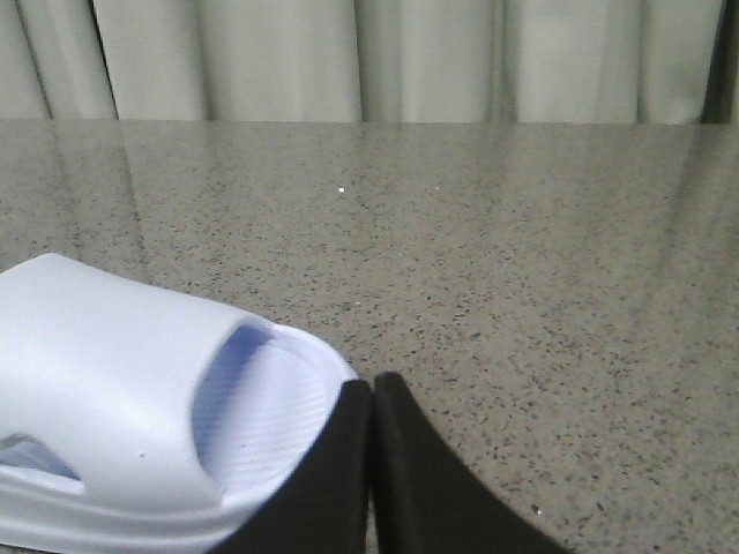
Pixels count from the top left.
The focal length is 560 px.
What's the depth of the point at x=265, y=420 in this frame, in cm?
It's about 18.6 cm away.

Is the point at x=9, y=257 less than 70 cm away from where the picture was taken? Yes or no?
Yes.

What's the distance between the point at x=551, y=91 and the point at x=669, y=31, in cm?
That's roughly 11.8 cm.

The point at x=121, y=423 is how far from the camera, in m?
The camera is 0.155 m from the point at x=121, y=423.

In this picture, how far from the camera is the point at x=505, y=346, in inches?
I'd say 10.0 in.

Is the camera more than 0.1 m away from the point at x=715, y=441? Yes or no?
Yes.

